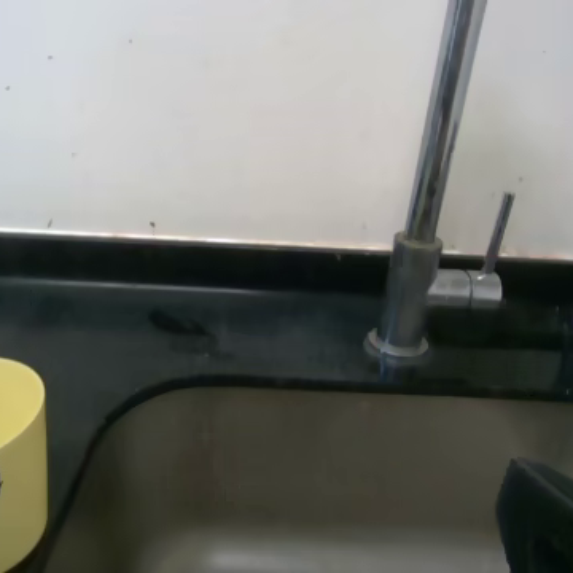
Q: With 20 cm more along my pointing direction, would I still be short of the tap located at (432,190)? Yes or no?
A: Yes.
Q: How far is the yellow cup located at (19,478) from the end effector fingertips (cm)? Leave out the unit.
A: 16.7
Q: Is the tap located at (432,190) found on the right side of the jaws from the camera's view? Yes or no?
A: Yes.
